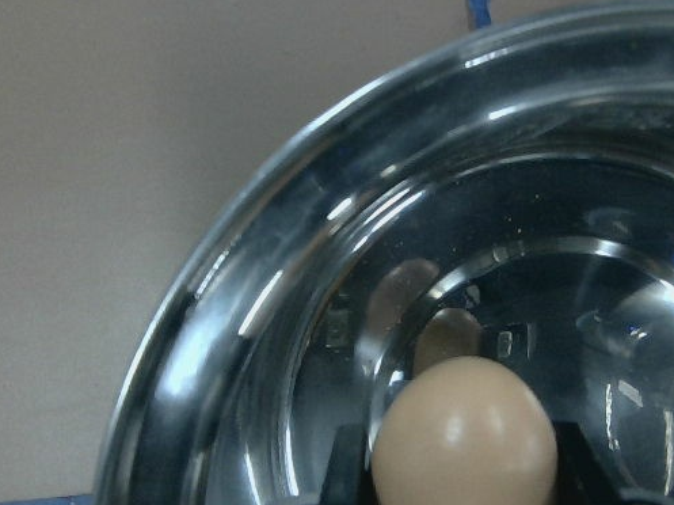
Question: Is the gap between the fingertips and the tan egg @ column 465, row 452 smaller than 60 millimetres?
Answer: yes

